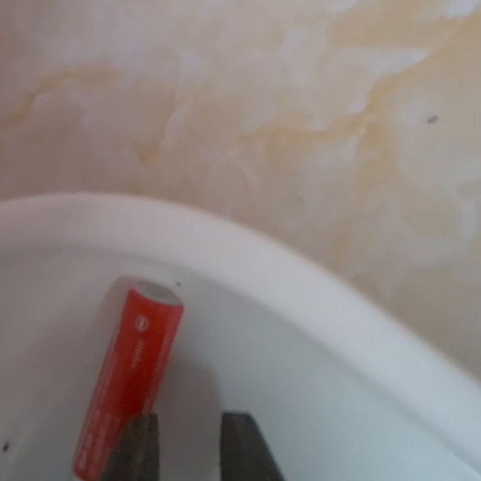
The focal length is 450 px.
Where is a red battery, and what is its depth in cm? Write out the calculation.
Location: (136, 360)
Opposite edges: (96, 386), (153, 405)
Size in pixels = √((153 − 96)² + (405 − 386)²) = 60 px
Physical size ≈ 1.5 cm
Distance from the camera = focal length × physical size ÷ size in pixels = 450 × 1.5 ÷ 60 = 11.2 cm
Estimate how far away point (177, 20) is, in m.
0.118
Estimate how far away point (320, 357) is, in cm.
10.3
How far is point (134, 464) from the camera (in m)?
0.079
